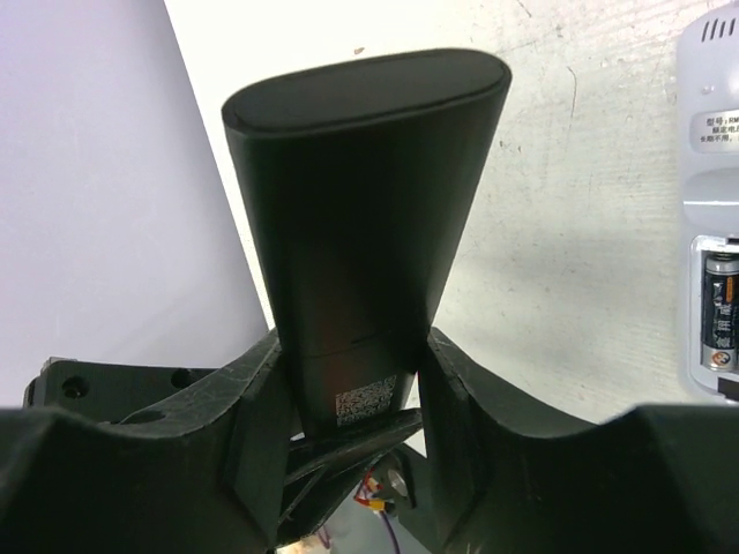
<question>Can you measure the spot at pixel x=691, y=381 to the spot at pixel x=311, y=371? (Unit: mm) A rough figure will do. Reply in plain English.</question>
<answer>152 millimetres or so.</answer>
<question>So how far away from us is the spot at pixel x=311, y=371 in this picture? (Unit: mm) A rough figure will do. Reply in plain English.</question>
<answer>I'd say 114 millimetres.</answer>
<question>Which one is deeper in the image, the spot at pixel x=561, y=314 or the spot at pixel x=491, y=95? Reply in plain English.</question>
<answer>Farther: the spot at pixel x=561, y=314</answer>
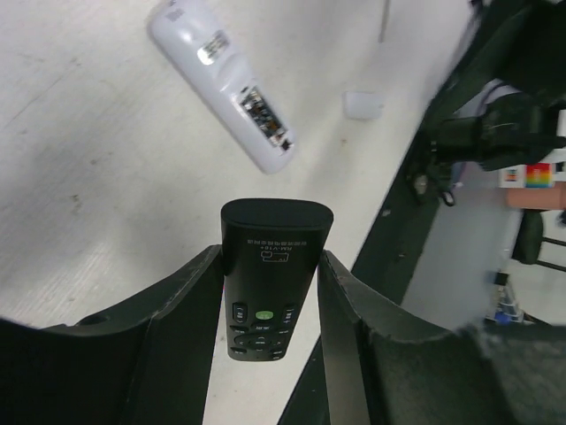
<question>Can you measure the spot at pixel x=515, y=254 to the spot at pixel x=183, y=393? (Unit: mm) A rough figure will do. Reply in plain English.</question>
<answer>2207 millimetres or so.</answer>
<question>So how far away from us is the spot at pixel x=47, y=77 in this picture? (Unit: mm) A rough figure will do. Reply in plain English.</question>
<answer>I'd say 186 millimetres.</answer>
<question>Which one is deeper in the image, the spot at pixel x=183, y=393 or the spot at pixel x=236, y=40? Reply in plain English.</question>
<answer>Farther: the spot at pixel x=236, y=40</answer>
